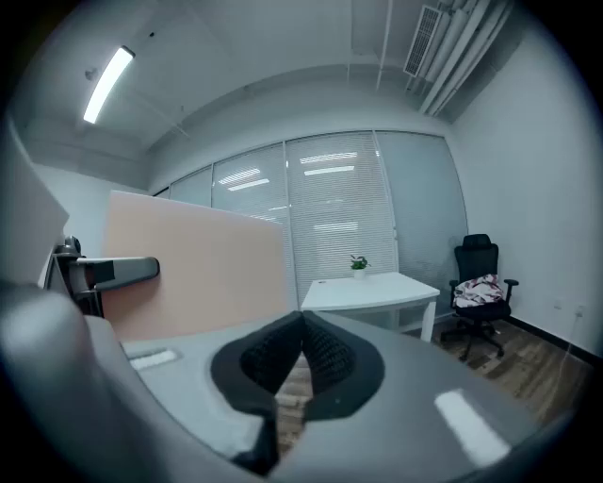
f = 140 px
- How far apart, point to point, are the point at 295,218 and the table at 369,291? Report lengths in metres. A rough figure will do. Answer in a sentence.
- I'd say 1.0m.
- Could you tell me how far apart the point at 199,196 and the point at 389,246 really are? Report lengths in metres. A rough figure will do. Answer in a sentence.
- It's about 2.6m.
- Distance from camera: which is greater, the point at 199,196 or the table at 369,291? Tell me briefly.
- Probably the point at 199,196.
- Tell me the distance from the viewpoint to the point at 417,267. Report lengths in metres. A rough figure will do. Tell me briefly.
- Looks like 1.3m.
